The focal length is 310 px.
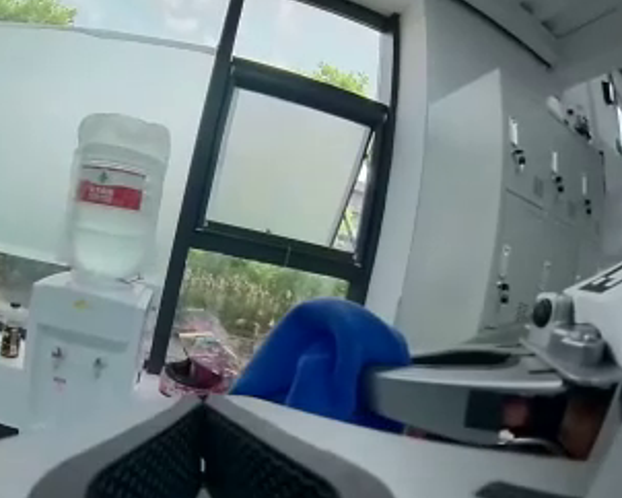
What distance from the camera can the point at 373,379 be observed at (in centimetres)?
16.8

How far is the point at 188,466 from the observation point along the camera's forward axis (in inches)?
3.46

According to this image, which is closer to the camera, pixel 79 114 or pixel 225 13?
pixel 79 114

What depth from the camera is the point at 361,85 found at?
5.744 feet

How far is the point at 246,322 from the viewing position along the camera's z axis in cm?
154.8

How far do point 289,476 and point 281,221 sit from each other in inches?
61.55

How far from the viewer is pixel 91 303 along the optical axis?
0.613 metres

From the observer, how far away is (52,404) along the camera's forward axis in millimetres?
594

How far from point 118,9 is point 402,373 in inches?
77.69

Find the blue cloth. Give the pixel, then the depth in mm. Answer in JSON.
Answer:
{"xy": [326, 357], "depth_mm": 172}

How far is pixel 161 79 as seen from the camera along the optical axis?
4.235 ft

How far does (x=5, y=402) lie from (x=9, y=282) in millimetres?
614

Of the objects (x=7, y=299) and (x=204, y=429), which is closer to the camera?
(x=204, y=429)

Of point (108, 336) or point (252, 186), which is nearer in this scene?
point (108, 336)

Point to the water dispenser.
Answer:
[95, 319]

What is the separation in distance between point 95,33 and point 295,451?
74.94 inches

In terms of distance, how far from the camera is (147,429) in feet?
0.243

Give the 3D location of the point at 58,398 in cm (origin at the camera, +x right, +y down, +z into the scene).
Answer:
(-64.7, 42.4, 60.3)

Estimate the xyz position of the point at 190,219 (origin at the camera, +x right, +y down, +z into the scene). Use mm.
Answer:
(-528, -136, 1307)
